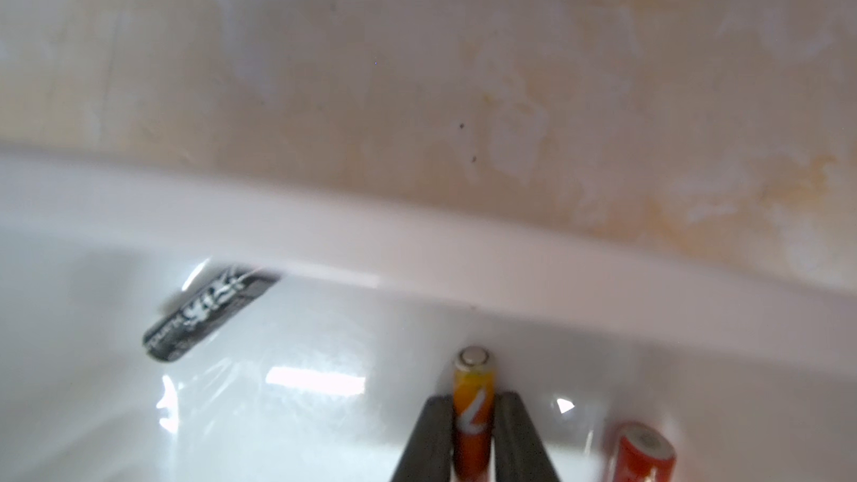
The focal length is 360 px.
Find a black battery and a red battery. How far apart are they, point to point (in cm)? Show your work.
Black battery: at (207, 315), depth ≈ 8.5 cm
Red battery: at (638, 481), depth ≈ 8.7 cm
Gap in the image plane ≈ 11.1 cm
Depth gap = 8.7 - 8.5 = 0.2 cm
Total distance = √(gap in the image plane² + depth gap²) = √(11.1² + 0.2²) = 11.1 cm
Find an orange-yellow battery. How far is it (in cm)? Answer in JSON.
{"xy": [472, 436], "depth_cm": 8.5}
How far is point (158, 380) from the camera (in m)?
0.094
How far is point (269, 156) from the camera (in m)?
0.088
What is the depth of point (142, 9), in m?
0.083
